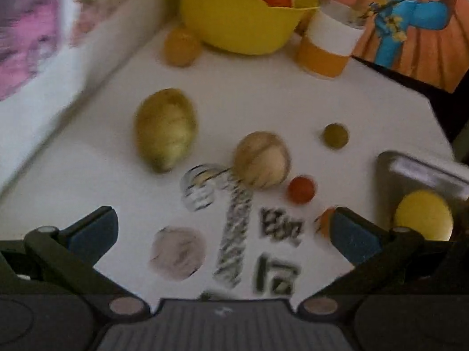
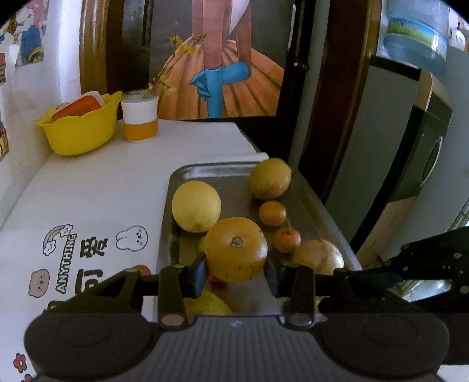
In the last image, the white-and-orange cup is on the left.
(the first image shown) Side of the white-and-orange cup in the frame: right.
